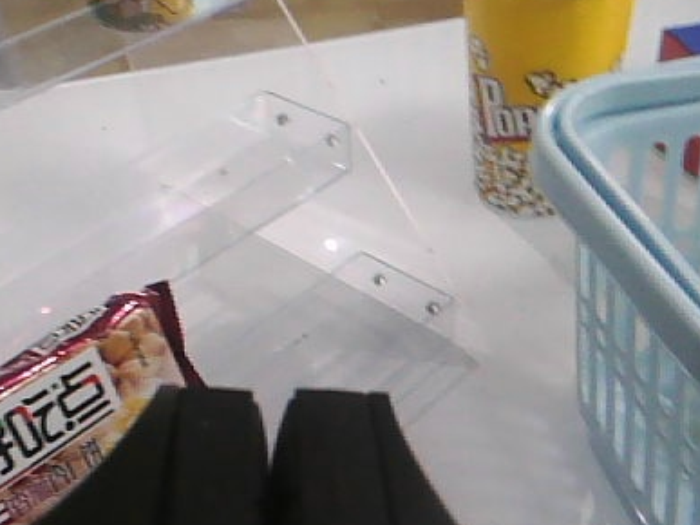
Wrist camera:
Prompt: Along the viewing direction, how far away is the spot at (472, 469)?
Response: 49.3 centimetres.

Prompt: Where along the depth axis is the spot at (514, 75), counting from the camera?
Response: 60.1 centimetres.

Prompt: does the camera sit more than 5 centimetres from the spot at (315, 484)
Write 1 for yes and 0 for no.
Response: 1

Prompt: Between the spot at (472, 469) and the spot at (80, 440), what's the distance?
Response: 21.4 centimetres.

